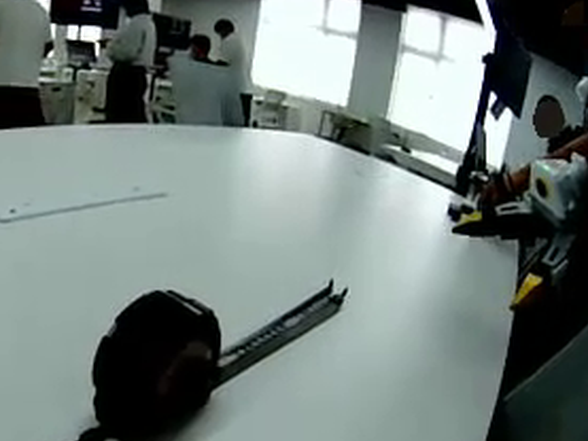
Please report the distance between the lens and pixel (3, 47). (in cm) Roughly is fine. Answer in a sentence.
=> Along the camera's viewing axis, pixel (3, 47) is 221 centimeters out.
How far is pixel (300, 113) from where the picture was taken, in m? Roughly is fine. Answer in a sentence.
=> Pixel (300, 113) is at a depth of 6.12 meters.
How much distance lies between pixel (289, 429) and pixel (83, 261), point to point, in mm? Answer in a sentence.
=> The real-world distance between pixel (289, 429) and pixel (83, 261) is approximately 279 millimeters.
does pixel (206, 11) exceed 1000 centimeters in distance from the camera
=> No.
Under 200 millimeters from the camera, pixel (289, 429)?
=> No.
